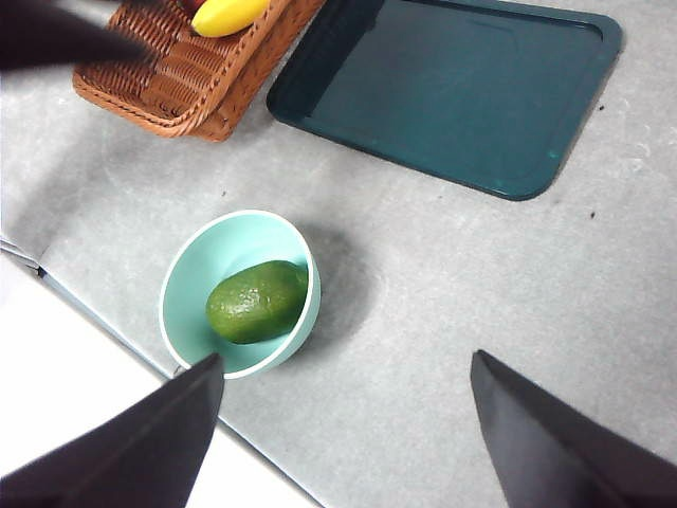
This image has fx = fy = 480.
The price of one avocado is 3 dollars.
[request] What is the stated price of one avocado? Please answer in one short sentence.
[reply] The stated price of one avocado is 3 dollars.
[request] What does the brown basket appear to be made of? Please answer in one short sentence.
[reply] The brown basket appears to be made of woven wicker or a similar woven material.
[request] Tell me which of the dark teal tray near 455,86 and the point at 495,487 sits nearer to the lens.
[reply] the point at 495,487
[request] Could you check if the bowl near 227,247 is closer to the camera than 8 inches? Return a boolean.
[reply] false
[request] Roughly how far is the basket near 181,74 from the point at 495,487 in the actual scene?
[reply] roughly 18.5 inches
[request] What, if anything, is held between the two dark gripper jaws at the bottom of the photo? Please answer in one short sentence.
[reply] The gripper jaws are not holding anything.
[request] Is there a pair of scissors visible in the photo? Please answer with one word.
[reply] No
